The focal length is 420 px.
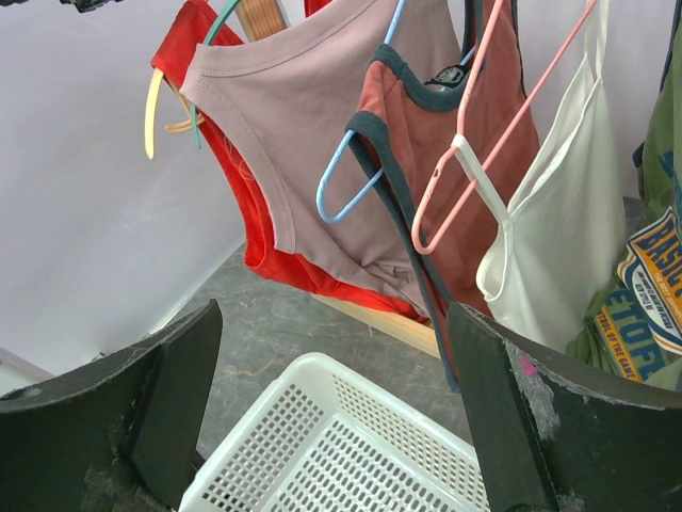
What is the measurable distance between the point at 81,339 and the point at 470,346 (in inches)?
34.47

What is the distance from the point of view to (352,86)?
41.1cm

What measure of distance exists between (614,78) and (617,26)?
2.72 inches

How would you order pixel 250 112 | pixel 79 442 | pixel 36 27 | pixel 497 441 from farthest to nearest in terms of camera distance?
pixel 36 27
pixel 250 112
pixel 497 441
pixel 79 442

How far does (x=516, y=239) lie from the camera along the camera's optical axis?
34.6 centimetres

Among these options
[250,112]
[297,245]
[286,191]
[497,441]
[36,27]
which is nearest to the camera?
[497,441]

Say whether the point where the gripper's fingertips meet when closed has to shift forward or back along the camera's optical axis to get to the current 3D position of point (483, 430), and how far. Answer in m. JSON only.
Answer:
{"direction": "back", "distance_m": 0.034}

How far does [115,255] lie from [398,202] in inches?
26.98

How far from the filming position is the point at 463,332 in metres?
0.13

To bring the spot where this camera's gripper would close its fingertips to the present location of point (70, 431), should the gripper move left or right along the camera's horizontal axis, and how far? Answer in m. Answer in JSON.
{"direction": "left", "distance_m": 0.041}

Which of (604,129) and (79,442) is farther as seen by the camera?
(604,129)

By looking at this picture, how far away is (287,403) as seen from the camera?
0.53m

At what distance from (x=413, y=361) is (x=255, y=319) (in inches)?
12.08

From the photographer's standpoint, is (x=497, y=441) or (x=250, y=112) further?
(x=250, y=112)

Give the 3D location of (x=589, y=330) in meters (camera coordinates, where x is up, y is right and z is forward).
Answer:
(-0.085, 0.291, 0.478)

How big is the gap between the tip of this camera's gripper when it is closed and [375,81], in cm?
18.3

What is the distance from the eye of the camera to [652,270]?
1.447 feet

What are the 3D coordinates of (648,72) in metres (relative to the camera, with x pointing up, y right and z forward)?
(0.242, 0.404, 0.539)

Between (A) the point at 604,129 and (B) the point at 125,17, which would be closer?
(A) the point at 604,129

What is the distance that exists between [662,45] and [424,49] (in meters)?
0.33

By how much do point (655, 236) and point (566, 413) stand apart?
490 mm

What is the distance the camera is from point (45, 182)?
68.1 centimetres

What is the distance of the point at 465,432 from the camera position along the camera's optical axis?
1.681 feet

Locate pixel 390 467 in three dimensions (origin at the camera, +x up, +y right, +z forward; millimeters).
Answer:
(-260, 63, 510)

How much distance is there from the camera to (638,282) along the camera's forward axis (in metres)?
0.44

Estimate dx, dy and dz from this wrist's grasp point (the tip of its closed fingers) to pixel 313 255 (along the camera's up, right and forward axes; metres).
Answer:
(0.023, -0.029, 0.364)

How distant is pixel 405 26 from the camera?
40.2cm
